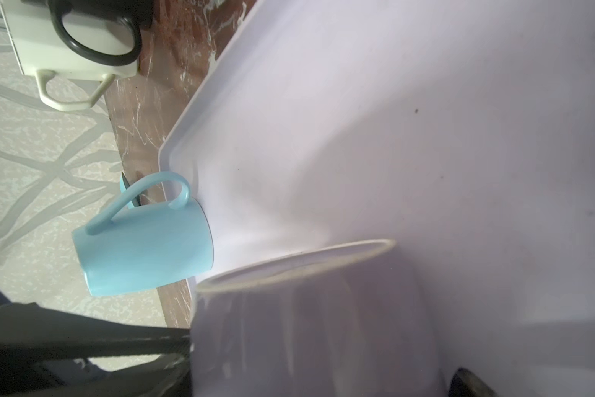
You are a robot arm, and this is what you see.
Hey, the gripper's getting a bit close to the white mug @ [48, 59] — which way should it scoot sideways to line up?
left
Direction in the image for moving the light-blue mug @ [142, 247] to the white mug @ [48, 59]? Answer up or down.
up
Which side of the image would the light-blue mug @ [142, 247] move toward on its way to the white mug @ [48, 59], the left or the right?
left
